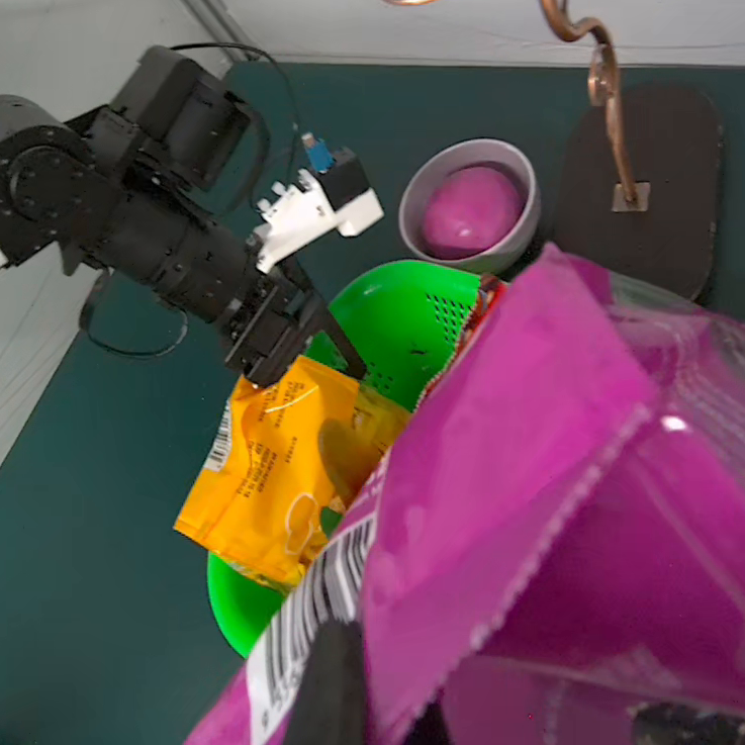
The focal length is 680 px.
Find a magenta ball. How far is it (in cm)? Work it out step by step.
Location: (474, 205)
Endpoints: (440, 185), (496, 242)
Size in the image = sqrt((496 - 440)**2 + (242 - 185)**2) = 80 px
Physical size ~ 6.7 cm
Distance = focal length * physical size / size in the image = 680 * 6.7 / 80 = 57.0 cm
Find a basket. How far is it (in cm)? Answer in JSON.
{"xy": [400, 310], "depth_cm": 50.1}
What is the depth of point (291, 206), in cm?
44.3
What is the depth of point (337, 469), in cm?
41.4
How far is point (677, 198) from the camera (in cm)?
52.2
